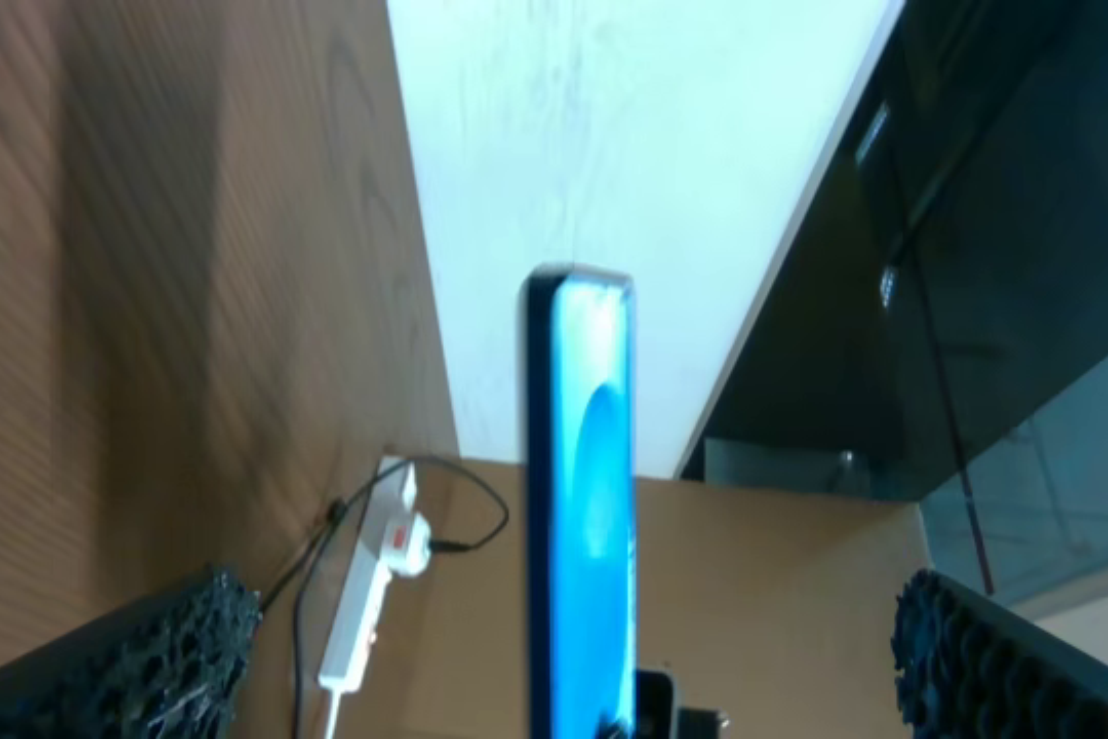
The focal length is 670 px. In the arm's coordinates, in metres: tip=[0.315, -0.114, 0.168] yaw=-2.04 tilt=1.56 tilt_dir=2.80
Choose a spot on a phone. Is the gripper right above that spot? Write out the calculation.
Phone: at (577, 317)
Going straight down, the gripper lands: left of the picture
Offset right in the picture: about 0.028 m
Offset up in the picture: about -0.057 m
Picture right, in the arm's axes = (cos(yaw), sin(yaw)) = (cos(-2.04), sin(-2.04)) = (-0.452, -0.892)
Picture up, in the arm's axes = (-sin(yaw), cos(yaw)) = (0.892, -0.452)
Move = offset right * picture right + offset up * picture up = 0.028 * (-0.452, -0.892) + (-0.057) * (0.892, -0.452) = (-0.064, 0.001) m
Goal = tip + move = (0.315, -0.114) + (-0.064, 0.001) = (0.251, -0.113) m
Length of the move = sqrt((-0.064)^2 + 0.001^2) = 0.064 m
Lined up (within 0.02 m)? 0.064 >= 0.02, so no
